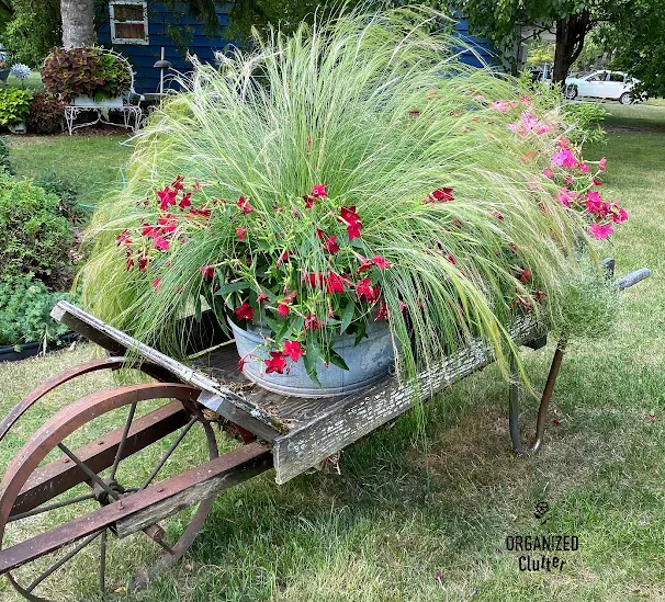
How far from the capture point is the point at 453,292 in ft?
5.71

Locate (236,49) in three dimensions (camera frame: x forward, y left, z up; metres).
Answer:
(2.64, 0.39, 1.01)

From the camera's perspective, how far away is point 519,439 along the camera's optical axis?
2.64 meters

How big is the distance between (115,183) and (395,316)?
1750 millimetres

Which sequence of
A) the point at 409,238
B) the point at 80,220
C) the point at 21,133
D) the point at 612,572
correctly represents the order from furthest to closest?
the point at 21,133, the point at 80,220, the point at 612,572, the point at 409,238

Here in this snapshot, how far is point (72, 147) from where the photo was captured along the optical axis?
9.41m

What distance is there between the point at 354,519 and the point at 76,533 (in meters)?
1.01

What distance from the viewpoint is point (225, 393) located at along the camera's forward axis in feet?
5.11

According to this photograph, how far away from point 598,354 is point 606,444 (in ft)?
2.82

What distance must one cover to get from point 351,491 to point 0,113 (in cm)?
1036

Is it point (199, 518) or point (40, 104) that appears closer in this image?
point (199, 518)

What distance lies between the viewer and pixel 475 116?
2.09m

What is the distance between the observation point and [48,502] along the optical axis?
2352 millimetres

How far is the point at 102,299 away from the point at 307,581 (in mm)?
1068

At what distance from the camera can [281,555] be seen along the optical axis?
206 cm

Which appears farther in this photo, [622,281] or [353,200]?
[622,281]

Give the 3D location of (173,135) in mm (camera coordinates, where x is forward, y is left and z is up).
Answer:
(2177, 524, 548)

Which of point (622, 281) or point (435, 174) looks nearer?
point (435, 174)

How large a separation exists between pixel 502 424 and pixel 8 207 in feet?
9.76

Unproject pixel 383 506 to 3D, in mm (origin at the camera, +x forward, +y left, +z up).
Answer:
(2329, -180, -724)

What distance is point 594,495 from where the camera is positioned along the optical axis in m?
2.43

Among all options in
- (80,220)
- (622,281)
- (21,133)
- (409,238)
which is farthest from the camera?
(21,133)

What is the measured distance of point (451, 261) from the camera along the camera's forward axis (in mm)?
1763
